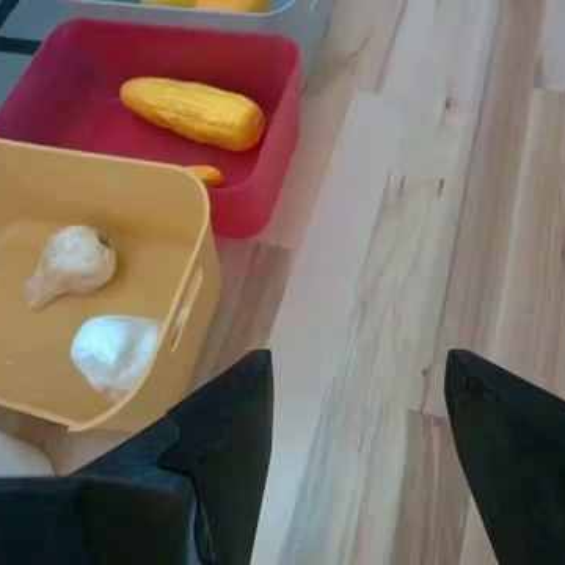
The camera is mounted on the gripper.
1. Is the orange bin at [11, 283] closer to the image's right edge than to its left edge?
no
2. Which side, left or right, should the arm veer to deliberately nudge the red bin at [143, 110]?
left
